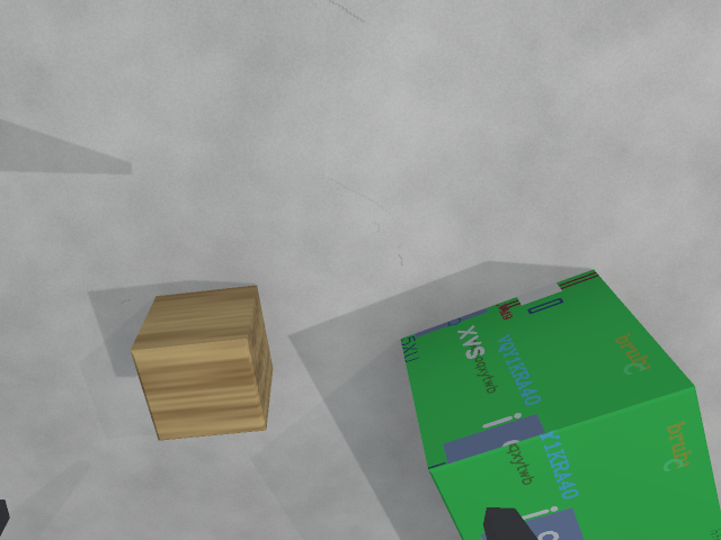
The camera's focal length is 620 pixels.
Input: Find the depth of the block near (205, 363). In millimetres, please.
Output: I'd say 223 mm.
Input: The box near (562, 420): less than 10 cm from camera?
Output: No
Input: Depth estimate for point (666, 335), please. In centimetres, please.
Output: 28.2 cm, roughly.
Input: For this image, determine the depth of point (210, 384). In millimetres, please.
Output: Roughly 227 mm.
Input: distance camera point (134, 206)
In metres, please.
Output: It's about 0.239 m away.
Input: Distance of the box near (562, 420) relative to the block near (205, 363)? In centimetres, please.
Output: The distance is about 12.3 cm.
